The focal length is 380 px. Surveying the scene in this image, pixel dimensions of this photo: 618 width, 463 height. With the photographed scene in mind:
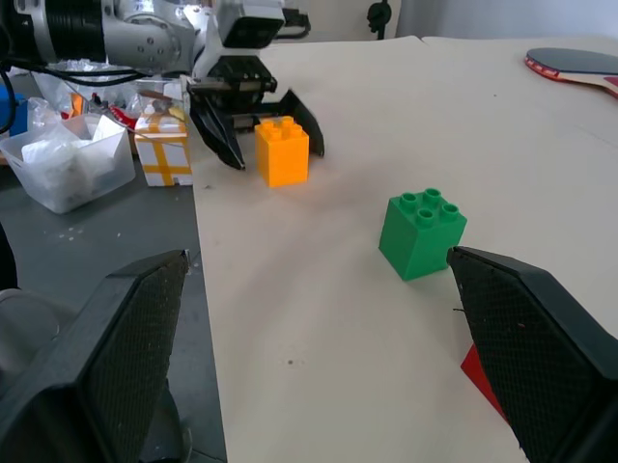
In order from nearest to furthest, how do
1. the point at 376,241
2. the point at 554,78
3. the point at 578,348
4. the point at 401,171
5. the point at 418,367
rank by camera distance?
1. the point at 578,348
2. the point at 418,367
3. the point at 376,241
4. the point at 401,171
5. the point at 554,78

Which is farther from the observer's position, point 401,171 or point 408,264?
point 401,171

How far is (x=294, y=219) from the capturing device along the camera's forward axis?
0.268m

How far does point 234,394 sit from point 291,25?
28.4 cm

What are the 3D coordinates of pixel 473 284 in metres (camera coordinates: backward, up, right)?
(-0.092, -0.013, 0.042)

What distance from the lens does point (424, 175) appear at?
12.43 inches

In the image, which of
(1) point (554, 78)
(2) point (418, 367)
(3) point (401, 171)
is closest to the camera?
(2) point (418, 367)

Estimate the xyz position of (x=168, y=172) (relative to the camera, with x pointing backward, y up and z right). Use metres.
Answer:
(-1.489, 0.222, -0.523)

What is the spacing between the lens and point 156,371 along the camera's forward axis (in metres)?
0.077

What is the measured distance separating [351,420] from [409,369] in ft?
0.125

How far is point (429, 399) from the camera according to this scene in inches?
6.63

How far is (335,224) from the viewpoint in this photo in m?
0.265

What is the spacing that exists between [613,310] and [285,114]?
28.2cm

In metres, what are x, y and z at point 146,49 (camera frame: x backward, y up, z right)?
(-0.328, 0.155, -0.135)

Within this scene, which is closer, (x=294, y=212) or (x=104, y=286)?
(x=104, y=286)

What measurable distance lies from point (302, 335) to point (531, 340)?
0.445 ft

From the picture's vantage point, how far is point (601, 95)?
0.486 m

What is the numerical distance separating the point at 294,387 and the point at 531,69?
0.601 m

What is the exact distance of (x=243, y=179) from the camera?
0.995ft

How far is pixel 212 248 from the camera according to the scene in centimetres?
24.1

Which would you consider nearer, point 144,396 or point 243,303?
point 144,396

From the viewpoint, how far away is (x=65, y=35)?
302 millimetres

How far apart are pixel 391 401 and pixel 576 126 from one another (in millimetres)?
397
